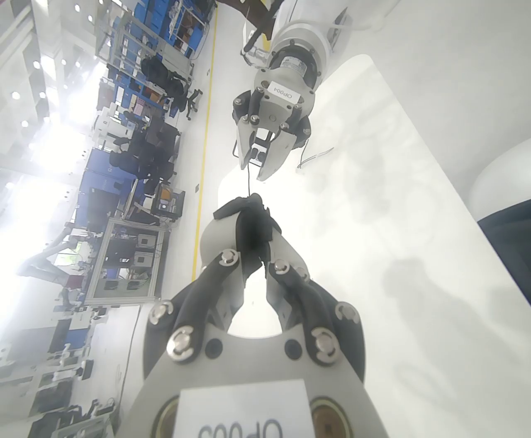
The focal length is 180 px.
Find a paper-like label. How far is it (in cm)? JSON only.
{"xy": [283, 91], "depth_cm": 21.2}
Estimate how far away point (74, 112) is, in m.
5.40
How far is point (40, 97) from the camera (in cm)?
500.6
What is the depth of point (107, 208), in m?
2.86
